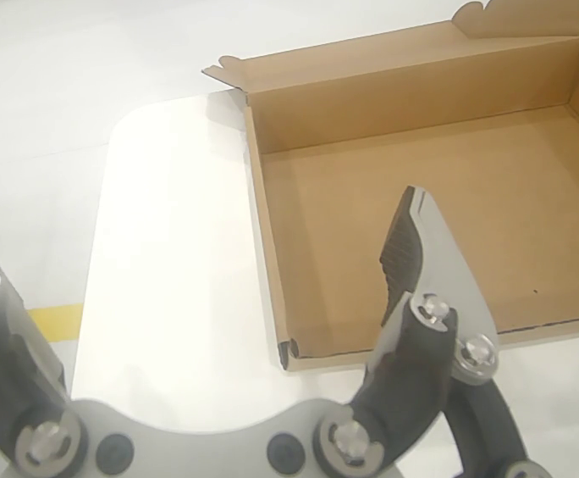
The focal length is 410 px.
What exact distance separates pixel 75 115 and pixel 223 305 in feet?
5.22

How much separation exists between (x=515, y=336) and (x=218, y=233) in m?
0.23

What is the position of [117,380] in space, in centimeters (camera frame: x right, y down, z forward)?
(-13.2, 11.0, 31.2)

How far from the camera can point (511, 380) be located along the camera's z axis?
12.06 inches

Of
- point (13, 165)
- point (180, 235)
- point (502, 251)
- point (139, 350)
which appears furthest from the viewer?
point (13, 165)

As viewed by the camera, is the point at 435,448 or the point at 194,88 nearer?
the point at 435,448

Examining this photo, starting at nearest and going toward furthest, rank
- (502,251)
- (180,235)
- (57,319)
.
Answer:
(502,251) → (180,235) → (57,319)

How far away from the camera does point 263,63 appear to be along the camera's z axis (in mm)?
419

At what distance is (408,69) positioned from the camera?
37.6 cm

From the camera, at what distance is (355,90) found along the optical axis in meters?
0.38

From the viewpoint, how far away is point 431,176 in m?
0.39

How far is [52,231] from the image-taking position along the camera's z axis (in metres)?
1.27

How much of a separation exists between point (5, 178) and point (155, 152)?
137.1 cm

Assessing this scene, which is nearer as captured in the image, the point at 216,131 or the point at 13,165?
the point at 216,131

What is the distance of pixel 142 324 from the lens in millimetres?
334

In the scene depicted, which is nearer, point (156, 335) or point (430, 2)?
point (156, 335)

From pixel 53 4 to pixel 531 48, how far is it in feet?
8.86

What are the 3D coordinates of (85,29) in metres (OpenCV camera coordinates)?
(-1.095, -1.130, 1.905)

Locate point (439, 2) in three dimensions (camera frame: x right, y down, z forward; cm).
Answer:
(65.4, -100.5, 172.5)

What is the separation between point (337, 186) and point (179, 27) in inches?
72.22

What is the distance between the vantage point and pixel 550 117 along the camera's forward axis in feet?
1.36

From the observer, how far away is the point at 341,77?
1.218 ft

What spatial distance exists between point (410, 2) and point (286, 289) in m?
1.84
